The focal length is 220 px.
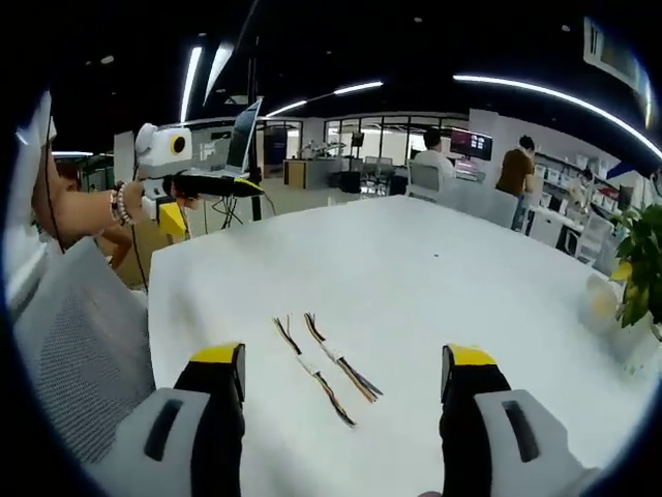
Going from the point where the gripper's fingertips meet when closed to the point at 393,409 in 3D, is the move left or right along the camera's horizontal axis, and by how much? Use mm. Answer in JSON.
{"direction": "right", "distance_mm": 46}

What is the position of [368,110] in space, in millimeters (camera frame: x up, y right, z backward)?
(4349, 923, -5626)

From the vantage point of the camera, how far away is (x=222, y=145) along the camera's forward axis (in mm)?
4989

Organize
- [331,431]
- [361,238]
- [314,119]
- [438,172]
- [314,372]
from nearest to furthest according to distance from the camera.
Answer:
[331,431] → [314,372] → [361,238] → [438,172] → [314,119]

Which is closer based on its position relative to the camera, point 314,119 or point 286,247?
point 286,247

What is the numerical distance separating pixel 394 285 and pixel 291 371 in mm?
243

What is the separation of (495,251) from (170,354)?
2.659ft

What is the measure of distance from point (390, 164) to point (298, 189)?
2614 millimetres

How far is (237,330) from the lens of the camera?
0.268 meters

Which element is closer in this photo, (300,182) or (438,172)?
(438,172)

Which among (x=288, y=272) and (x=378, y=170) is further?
(x=378, y=170)

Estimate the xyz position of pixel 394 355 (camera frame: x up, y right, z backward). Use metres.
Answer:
(-0.129, 0.070, -0.247)

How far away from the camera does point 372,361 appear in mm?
238

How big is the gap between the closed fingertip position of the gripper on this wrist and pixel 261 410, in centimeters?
14.5

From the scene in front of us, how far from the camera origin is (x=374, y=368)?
0.755ft

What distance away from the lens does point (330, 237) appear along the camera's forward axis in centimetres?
58.1

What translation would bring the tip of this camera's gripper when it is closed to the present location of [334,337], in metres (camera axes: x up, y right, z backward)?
(-0.056, -0.016, -0.147)

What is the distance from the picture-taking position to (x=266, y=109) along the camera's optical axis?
5.209m

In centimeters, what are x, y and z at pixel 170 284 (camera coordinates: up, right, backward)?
(-6.4, -34.0, -34.3)

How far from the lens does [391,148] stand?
5926 mm

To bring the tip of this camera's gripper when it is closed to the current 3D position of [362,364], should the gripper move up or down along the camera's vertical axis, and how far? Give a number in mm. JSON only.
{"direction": "down", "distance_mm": 77}

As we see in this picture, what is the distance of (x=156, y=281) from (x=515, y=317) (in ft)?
2.345

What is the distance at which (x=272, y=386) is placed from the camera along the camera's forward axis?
7.85 inches

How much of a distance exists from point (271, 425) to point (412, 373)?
0.167m

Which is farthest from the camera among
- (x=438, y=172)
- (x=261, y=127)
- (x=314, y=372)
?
(x=261, y=127)

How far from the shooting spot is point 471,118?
13.706 feet

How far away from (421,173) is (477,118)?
422.8cm
